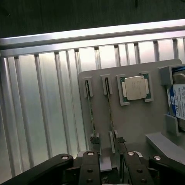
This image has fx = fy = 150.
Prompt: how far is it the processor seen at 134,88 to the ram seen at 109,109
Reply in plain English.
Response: Just about 0.063 metres.

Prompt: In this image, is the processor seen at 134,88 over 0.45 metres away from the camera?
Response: nope

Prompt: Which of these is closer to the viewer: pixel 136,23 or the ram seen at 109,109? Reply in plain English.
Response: The ram seen at 109,109, by the look of it.

